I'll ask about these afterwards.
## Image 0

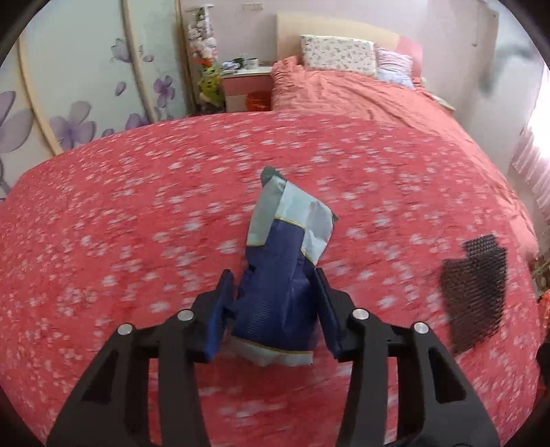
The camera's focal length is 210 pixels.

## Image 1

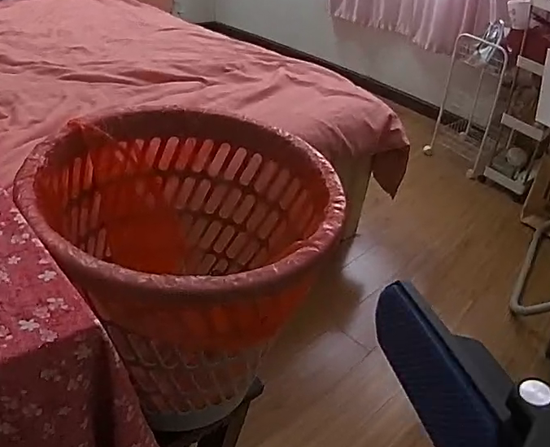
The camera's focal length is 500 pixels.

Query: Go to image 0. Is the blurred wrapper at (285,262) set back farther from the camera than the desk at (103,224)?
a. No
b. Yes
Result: a
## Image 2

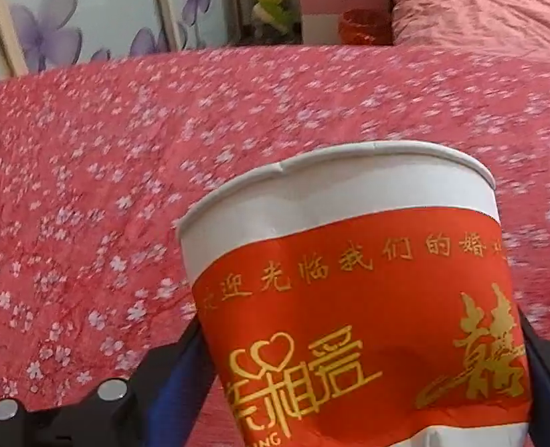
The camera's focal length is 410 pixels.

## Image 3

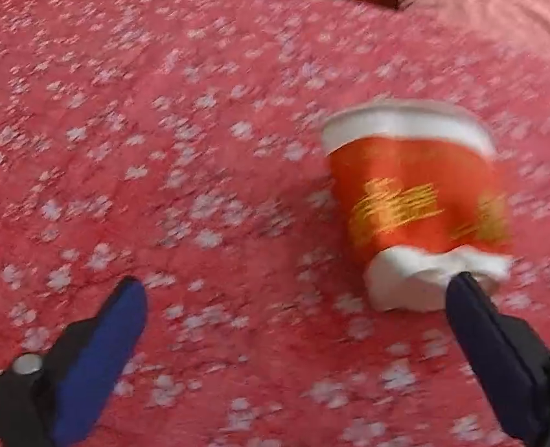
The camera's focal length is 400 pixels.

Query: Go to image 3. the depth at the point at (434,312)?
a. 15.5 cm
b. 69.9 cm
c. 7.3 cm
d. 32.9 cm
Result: a
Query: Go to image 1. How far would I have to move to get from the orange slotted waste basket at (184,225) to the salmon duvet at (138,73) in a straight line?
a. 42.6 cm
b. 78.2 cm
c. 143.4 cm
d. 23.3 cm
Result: b
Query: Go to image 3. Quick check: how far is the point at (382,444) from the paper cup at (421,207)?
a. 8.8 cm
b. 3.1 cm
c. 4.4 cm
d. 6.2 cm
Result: a
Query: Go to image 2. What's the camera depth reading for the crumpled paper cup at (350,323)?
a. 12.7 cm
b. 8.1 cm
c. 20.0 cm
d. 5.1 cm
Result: b
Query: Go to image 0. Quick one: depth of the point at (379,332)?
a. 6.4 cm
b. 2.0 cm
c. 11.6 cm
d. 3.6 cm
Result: a
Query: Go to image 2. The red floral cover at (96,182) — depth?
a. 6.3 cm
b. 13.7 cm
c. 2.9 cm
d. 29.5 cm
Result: d
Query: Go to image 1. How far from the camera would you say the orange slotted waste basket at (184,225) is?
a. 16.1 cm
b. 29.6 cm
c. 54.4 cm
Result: c
